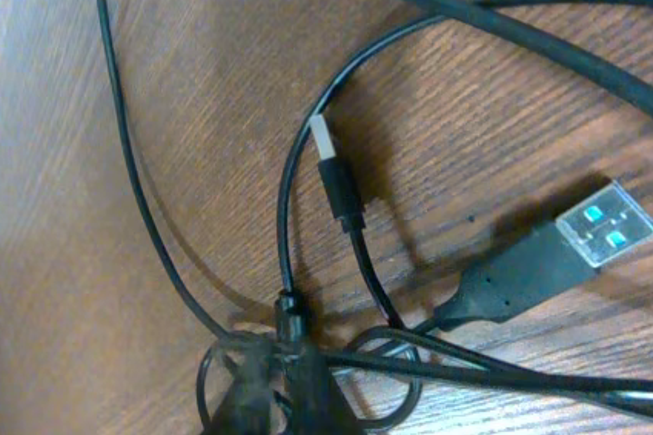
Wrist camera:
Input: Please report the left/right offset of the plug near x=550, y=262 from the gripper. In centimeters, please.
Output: 5.4 cm right.
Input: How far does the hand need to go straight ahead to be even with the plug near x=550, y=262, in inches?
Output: 0.5 in.
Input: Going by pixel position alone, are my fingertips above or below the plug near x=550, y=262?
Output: Below.
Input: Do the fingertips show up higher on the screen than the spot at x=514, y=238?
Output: No.
